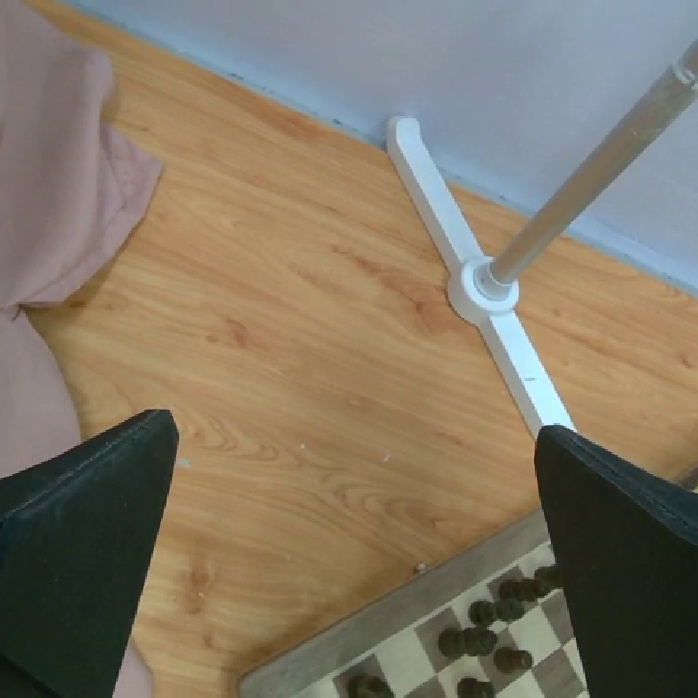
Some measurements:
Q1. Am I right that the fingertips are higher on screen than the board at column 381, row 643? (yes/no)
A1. yes

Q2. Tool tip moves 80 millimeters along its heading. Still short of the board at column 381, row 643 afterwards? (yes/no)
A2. no

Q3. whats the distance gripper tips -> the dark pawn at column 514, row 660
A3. 317 millimeters

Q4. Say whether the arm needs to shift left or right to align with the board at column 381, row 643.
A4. right

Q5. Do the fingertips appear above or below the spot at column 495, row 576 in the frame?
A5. above

